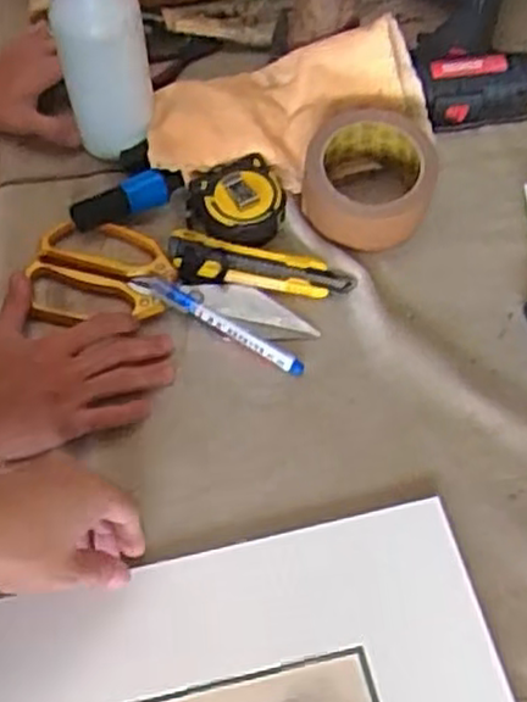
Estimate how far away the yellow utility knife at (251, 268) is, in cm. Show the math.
Opposite edges: (168, 250), (350, 290)
Real size across the view ≈ 14.5 cm
Apparent size = √((350 - 168)² + (290 - 250)²) = 186 px
Focal length ≈ 870 px
Depth = focal length · real size / apparent size = 870 · 14.5 / 186 = 67.8 cm
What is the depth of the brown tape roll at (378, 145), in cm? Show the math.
Opposite edges: (368, 108), (368, 252)
Real size across the view ≈ 11.5 cm
Apparent size = 252 - 108 = 144 px
Depth = focal length · real size / apparent size = 870 · 11.5 / 144 = 69.5 cm
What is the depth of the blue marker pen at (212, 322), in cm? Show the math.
Opposite edges: (139, 277), (304, 370)
Real size across the view ≈ 14.2 cm
Apparent size = √((304 - 139)² + (370 - 277)²) = 189 px
Depth = focal length · real size / apparent size = 870 · 14.2 / 189 = 65.4 cm
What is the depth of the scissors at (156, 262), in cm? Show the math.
Opposite edges: (31, 314), (320, 332)
Real size across the view ≈ 22.4 cm
Apparent size = √((320 - 31)² + (332 - 314)²) = 290 px
Depth = focal length · real size / apparent size = 870 · 22.4 / 290 = 67.2 cm
